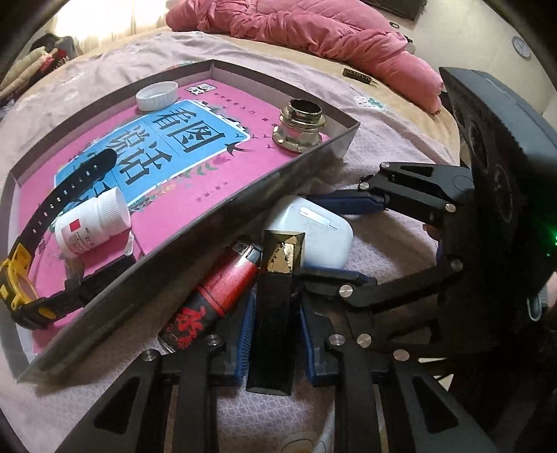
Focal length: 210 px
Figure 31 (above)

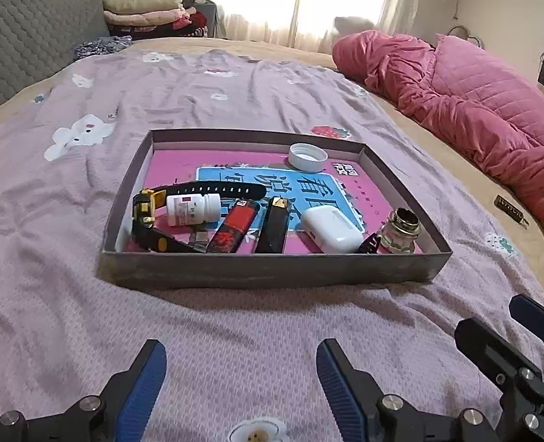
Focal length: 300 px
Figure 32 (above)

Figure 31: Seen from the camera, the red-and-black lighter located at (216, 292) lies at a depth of 10.8 centimeters.
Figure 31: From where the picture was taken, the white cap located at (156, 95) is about 17.3 centimeters away.
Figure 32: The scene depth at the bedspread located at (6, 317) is 14.9 centimeters.
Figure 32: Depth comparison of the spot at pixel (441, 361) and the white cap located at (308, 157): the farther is the white cap located at (308, 157).
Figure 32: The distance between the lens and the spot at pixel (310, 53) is 150.8 centimeters.
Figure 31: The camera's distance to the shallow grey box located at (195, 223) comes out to 8.3 centimeters.
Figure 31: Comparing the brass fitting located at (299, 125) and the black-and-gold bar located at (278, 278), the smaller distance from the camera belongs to the black-and-gold bar.
